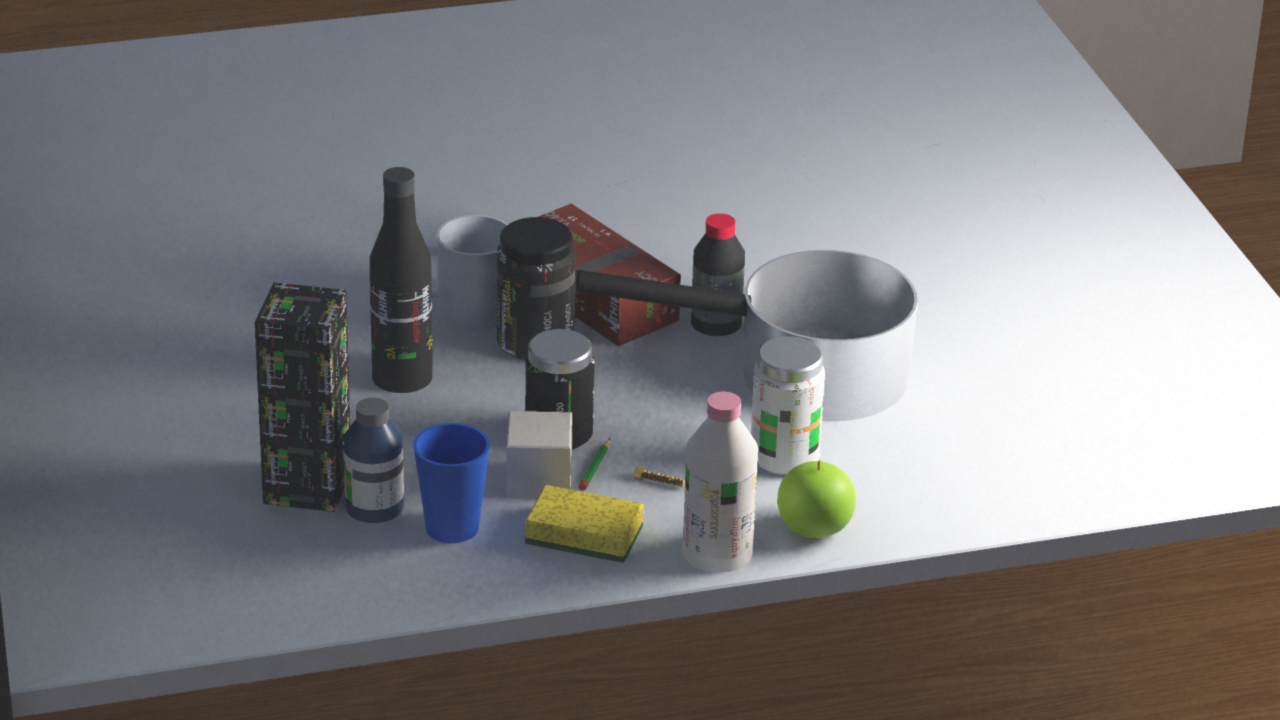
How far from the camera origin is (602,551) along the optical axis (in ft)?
9.997

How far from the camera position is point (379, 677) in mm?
4242

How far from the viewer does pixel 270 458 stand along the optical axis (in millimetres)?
3081

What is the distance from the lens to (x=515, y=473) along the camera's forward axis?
3.113m

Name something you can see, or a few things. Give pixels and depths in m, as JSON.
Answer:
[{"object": "pot", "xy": [814, 310], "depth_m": 3.372}, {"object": "box", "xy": [302, 395], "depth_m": 3.037}]

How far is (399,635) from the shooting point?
2.953 metres

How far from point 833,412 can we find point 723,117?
2.024ft

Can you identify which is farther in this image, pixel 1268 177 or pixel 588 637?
pixel 1268 177

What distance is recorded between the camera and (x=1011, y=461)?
126.02 inches

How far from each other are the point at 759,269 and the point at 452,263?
309 mm

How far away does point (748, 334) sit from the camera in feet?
10.716

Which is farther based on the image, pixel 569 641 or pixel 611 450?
pixel 569 641

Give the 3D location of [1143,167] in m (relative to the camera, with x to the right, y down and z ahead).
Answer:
(0.559, -0.214, 3.688)

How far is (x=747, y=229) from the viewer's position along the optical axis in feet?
11.661

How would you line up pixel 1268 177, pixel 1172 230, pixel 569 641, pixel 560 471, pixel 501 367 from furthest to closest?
pixel 1268 177, pixel 569 641, pixel 1172 230, pixel 501 367, pixel 560 471

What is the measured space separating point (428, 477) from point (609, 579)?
18.9 centimetres

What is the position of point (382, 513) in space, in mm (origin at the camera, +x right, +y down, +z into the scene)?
(-239, 143, 3087)

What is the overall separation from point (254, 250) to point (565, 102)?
466 millimetres
